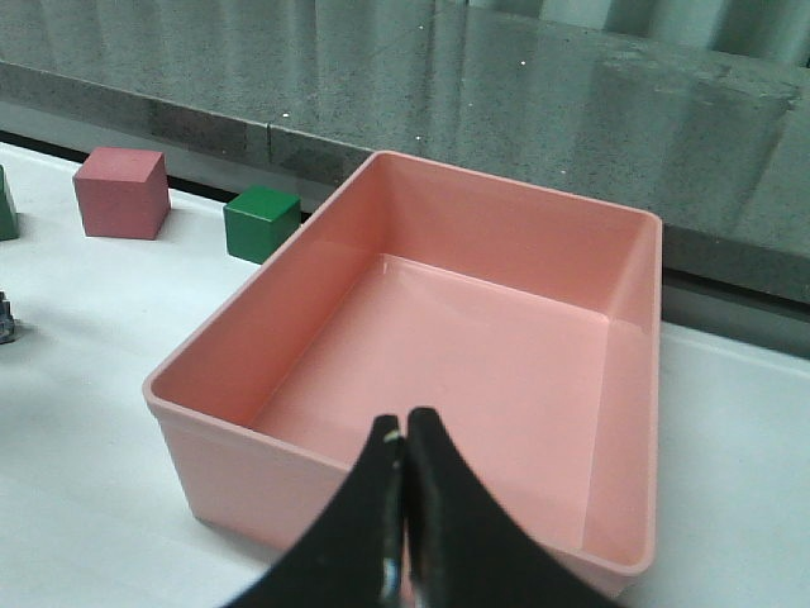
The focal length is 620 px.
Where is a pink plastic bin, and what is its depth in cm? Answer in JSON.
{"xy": [490, 300], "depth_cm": 54.3}
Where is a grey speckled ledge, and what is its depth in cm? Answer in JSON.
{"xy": [690, 136], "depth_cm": 66.4}
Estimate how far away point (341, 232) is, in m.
0.481
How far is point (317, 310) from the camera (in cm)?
47.2
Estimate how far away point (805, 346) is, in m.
0.524
